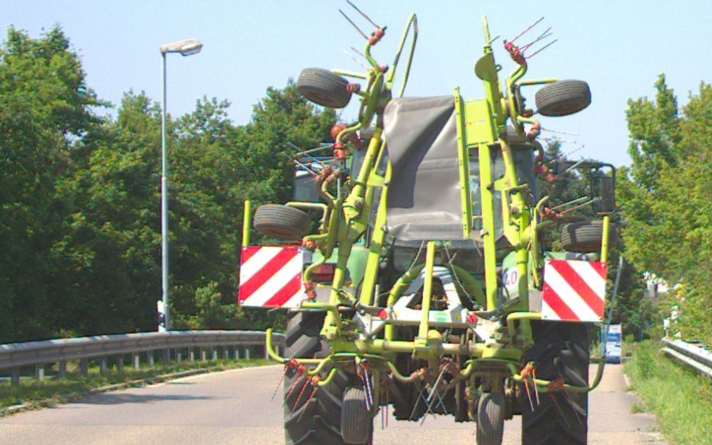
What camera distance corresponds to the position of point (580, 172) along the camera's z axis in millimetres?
23580

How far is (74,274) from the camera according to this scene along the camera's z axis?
255ft

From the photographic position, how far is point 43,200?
6493 centimetres

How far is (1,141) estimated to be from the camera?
6154cm

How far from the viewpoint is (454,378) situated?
20.5m

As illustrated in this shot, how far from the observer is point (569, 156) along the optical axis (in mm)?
20563

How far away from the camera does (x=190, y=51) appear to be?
5799 cm

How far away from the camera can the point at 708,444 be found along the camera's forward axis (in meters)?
27.5

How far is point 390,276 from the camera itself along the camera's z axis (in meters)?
20.3
